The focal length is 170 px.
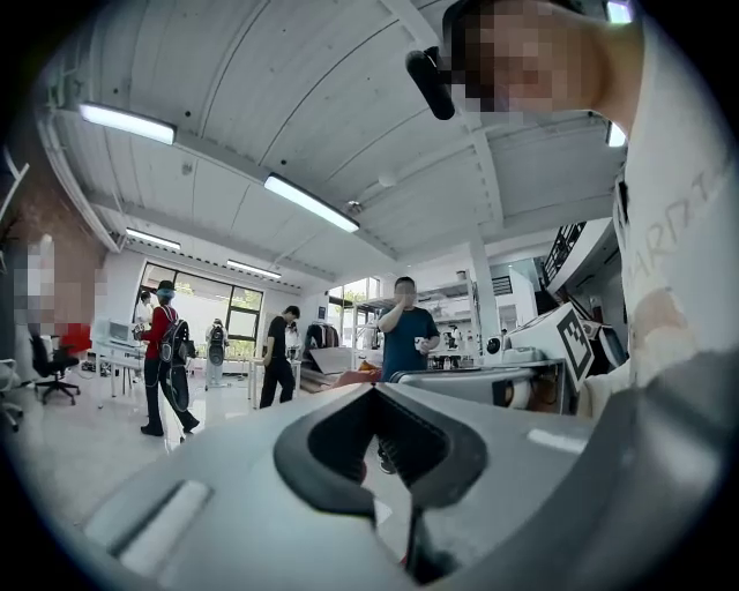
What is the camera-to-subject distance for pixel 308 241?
305.9 cm

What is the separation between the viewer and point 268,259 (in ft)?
10.763

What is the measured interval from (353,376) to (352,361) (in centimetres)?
135.2

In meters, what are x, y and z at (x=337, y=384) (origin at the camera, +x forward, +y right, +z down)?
(1.597, -0.331, 0.882)

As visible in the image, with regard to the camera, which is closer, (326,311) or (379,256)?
(379,256)

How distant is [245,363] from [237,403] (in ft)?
7.006

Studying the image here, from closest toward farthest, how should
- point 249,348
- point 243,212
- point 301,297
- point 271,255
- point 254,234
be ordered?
1. point 243,212
2. point 254,234
3. point 271,255
4. point 249,348
5. point 301,297

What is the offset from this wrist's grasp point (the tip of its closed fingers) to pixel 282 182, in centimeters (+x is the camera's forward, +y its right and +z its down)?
(126.3, -85.0, -113.1)

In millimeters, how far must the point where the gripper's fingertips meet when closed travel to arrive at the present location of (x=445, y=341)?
2332

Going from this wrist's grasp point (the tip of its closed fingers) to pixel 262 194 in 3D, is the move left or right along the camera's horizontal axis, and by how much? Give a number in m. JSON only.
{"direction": "left", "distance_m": 1.439}

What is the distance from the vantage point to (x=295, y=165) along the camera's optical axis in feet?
5.038

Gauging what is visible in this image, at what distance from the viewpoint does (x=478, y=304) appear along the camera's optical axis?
2.244 m

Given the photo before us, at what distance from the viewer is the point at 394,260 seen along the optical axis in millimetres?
3304

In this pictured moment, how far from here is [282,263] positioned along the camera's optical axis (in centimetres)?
358.0

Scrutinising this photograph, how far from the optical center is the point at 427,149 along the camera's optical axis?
4.460 feet

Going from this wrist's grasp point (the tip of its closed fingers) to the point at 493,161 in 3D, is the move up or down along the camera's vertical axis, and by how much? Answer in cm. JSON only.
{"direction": "up", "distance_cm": 150.5}

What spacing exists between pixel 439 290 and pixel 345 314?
4672 millimetres

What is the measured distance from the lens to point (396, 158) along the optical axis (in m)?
1.497

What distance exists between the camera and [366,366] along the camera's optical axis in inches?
69.54

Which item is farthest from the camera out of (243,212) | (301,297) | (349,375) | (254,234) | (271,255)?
(301,297)

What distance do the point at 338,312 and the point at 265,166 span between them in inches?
207.70

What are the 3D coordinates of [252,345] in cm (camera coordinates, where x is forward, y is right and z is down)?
(452.1, -356.2, 148.9)

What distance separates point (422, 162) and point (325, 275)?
3.507m

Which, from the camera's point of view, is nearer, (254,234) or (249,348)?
(254,234)

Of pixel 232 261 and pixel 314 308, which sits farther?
pixel 314 308

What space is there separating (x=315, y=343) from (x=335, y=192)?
4868 millimetres

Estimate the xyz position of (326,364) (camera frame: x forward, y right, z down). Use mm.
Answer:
(4580, -1252, 1900)
